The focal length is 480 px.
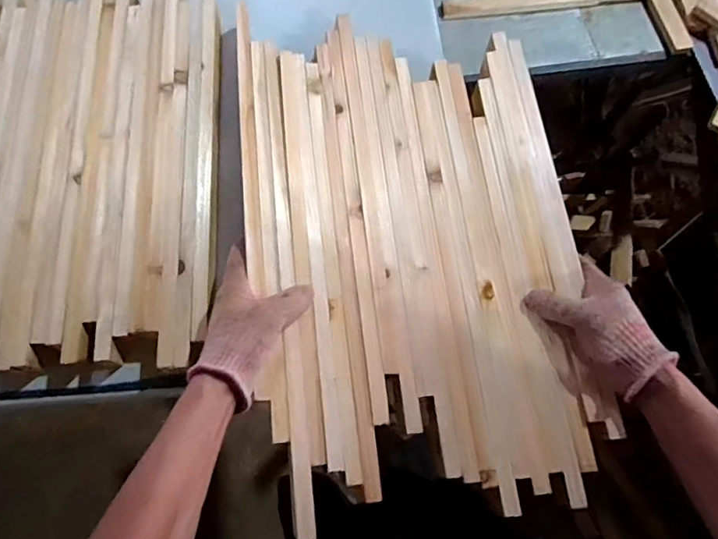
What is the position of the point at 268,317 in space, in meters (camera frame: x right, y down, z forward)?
(-0.087, 0.045, 0.462)

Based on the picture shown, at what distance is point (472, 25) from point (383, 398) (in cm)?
84.8

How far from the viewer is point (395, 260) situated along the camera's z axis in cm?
53.9

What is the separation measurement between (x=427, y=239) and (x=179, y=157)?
0.308 meters

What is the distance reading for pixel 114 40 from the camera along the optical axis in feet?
1.996

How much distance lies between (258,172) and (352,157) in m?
0.113

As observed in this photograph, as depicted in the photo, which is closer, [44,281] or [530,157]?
[44,281]

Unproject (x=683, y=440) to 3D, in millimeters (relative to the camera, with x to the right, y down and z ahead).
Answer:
(286, 150, 454)

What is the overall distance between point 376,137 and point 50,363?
44.7cm

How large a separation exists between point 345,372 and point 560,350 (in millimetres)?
225

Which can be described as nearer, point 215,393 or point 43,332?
point 215,393

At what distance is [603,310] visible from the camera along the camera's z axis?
0.501m

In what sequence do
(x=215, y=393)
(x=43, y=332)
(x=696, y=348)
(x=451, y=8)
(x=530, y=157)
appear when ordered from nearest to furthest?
(x=215, y=393) < (x=43, y=332) < (x=530, y=157) < (x=451, y=8) < (x=696, y=348)

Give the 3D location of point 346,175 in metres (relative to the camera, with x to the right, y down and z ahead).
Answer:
(-0.015, -0.111, 0.566)

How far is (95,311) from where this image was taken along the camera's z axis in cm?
50.6

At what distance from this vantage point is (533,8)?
1.014 meters

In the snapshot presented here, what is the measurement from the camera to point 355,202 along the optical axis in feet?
1.823

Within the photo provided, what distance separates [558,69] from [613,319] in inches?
27.40

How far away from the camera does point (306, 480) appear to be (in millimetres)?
455

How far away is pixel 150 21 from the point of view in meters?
0.622

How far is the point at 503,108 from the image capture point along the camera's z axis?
1.975 ft

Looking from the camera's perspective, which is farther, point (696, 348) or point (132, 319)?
point (696, 348)

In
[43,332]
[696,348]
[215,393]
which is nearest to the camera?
[215,393]
